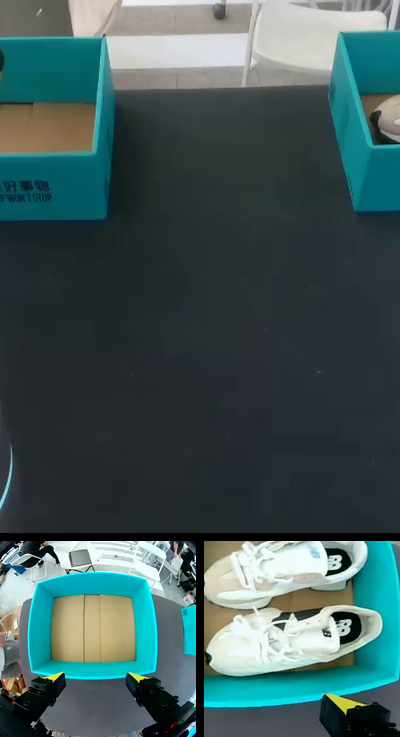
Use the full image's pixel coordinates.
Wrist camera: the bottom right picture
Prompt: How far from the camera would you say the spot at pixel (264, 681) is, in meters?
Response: Approximately 0.27 meters.

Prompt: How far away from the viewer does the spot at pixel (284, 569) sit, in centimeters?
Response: Approximately 25 centimeters.

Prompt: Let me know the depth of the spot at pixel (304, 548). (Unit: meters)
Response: Approximately 0.25 meters.

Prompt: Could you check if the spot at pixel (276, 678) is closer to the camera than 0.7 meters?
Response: Yes.

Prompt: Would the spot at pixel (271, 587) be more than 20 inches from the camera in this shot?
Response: No.

